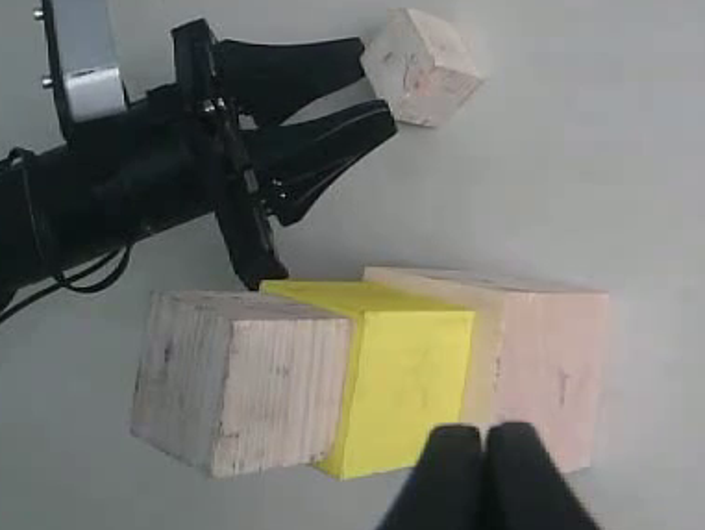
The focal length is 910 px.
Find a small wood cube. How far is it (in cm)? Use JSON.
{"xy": [239, 390], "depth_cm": 29.6}
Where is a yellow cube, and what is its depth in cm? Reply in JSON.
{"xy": [411, 340], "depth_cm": 35.1}
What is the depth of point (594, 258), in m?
0.43
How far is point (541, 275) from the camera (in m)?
0.45
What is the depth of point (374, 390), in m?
0.34
